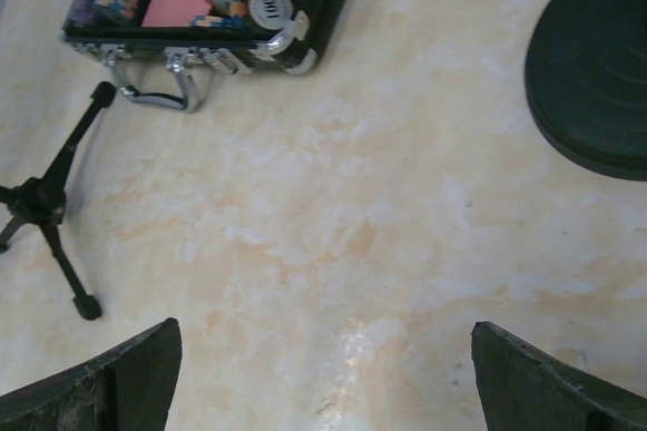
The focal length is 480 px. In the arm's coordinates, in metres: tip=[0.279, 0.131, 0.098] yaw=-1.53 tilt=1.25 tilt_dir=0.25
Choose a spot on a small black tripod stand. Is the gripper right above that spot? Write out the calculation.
Small black tripod stand: pixel (35, 201)
Where the gripper would land: (431, 362)
Gap right in the image ≈ -0.322 m
Gap up in the image ≈ 0.149 m
Image right, in the arm's axes = (cos(yaw), sin(yaw)) = (cos(-1.53), sin(-1.53)) = (0.041, -0.999)
Image up, in the arm's axes = (-sin(yaw), cos(yaw)) = (0.999, 0.041)
Move = gap right × image right + gap up × image up = -0.322 × (0.041, -0.999) + 0.149 × (0.999, 0.041) = (0.136, 0.328) m
Target = tip + move = (0.279, 0.131) + (0.136, 0.328) = (0.415, 0.459) m
Length of the move = √(0.136² + 0.328²) = 0.355 m
Lined up (within 0.02 m)? 0.355 ≥ 0.02, so no
